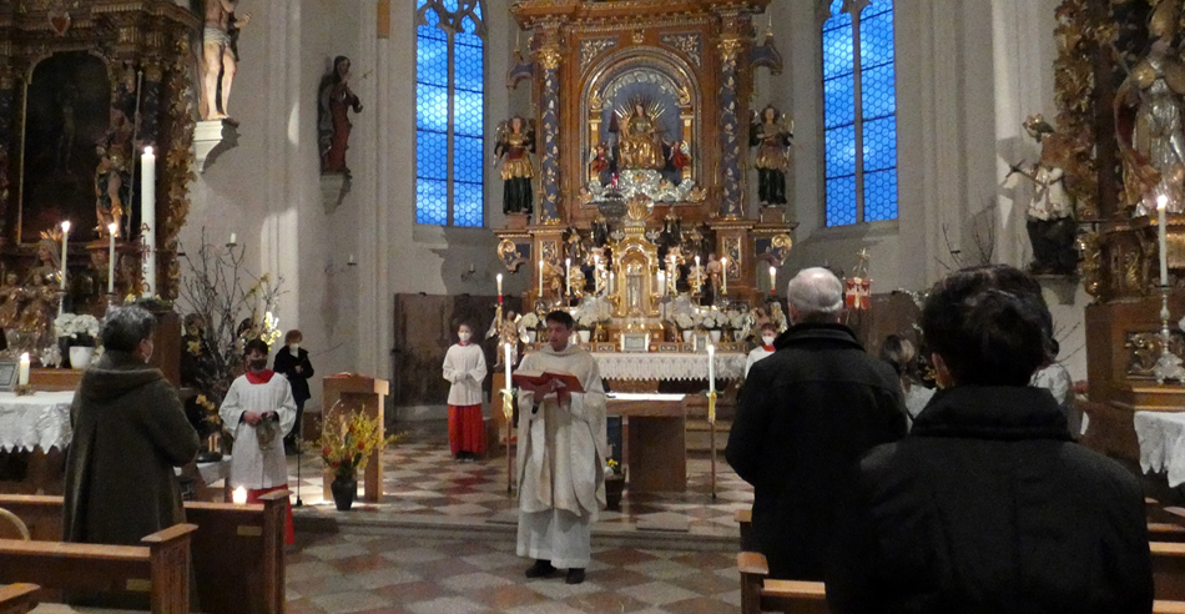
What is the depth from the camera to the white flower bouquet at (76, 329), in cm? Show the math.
Edges: (53, 321), (99, 332)
Real size parallel to the image plane ≈ 34.3 cm
Apparent size = √((99 − 53)² + (332 − 321)²) = 47 px
Focal length ≈ 880 px
Distance from the camera = focal length × real size / apparent size = 880 × 34.3 / 47 = 642.2 cm
